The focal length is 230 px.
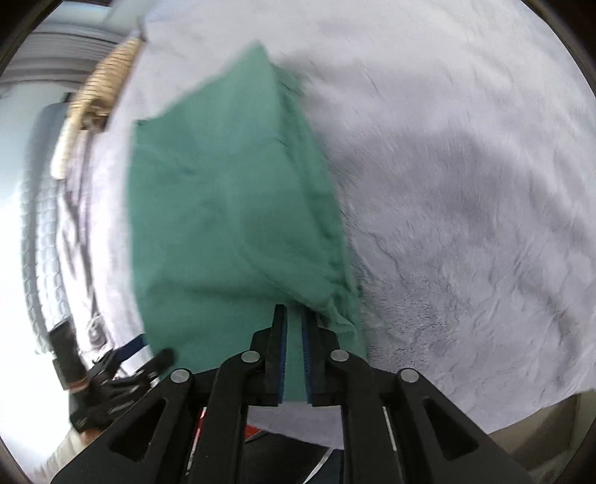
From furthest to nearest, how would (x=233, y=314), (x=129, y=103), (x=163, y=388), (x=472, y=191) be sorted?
(x=129, y=103)
(x=233, y=314)
(x=472, y=191)
(x=163, y=388)

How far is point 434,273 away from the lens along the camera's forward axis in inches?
4.52

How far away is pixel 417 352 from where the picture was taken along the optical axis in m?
0.120

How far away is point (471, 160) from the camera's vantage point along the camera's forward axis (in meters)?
0.096

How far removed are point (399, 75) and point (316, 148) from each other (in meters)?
0.087

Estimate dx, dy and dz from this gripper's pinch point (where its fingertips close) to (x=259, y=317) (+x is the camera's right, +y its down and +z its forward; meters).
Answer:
(-0.025, 0.011, 0.033)

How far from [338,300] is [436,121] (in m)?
0.131

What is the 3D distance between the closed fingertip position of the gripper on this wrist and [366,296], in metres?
0.048

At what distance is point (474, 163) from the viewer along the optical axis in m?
0.095

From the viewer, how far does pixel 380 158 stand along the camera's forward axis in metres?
0.127

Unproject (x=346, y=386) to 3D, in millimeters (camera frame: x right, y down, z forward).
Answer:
(18, 44, 64)

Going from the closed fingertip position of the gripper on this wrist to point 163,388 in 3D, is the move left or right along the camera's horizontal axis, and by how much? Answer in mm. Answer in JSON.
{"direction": "left", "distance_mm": 46}

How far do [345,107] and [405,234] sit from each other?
3.88 inches

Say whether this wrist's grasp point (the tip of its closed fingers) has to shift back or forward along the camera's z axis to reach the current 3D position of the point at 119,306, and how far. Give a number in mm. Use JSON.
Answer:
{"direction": "forward", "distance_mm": 315}

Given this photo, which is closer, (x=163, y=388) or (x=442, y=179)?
(x=163, y=388)

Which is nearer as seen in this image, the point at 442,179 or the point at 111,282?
the point at 442,179

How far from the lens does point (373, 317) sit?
5.39 inches

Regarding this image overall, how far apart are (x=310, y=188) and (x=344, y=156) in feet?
0.104

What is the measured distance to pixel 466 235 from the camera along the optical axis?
0.103 meters

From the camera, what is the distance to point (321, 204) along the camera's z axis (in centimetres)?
14.3

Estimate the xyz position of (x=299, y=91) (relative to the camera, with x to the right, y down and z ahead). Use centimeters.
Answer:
(0.6, -13.4, 15.6)

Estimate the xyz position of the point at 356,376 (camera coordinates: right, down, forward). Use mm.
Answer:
(22, 42, 67)

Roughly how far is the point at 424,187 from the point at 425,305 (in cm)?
7.0

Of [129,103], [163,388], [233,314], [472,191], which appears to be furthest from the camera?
[129,103]

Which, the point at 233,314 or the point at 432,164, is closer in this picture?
the point at 432,164

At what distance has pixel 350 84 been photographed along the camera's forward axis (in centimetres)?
13.3

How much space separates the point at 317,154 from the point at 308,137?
0.015 meters
